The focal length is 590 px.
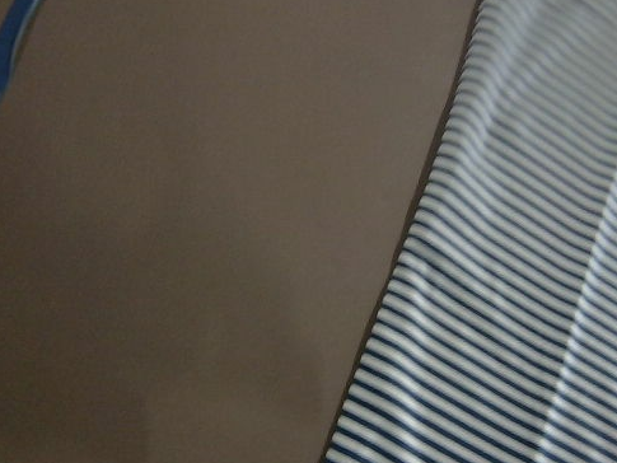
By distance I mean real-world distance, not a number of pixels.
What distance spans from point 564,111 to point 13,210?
22.2 cm

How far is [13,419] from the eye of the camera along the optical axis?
0.189 metres

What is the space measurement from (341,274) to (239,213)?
1.74 inches

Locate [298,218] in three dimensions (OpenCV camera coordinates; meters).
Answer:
(-0.004, -0.005, 0.222)

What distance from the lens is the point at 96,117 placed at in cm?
21.0

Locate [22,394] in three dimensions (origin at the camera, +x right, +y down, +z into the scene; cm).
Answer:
(-9.1, 5.2, 19.1)

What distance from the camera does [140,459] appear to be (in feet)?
0.645

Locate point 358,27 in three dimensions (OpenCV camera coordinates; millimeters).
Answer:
(20, -82, 241)

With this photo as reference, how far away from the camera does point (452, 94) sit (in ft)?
0.812

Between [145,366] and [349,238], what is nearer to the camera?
[145,366]

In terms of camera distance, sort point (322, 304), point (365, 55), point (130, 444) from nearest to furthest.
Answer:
point (130, 444), point (322, 304), point (365, 55)

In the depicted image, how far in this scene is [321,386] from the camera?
0.215m

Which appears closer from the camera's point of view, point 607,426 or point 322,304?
point 322,304

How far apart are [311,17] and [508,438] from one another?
185 mm

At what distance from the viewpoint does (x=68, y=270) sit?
0.657 ft

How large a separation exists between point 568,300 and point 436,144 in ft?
0.288

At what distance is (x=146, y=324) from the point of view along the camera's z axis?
203 millimetres

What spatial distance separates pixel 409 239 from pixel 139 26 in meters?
0.126

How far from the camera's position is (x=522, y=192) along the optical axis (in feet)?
0.814

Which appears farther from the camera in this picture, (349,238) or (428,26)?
(428,26)

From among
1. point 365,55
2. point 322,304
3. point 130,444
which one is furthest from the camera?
point 365,55

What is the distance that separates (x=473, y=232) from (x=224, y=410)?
0.120m

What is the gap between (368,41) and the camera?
24.1cm
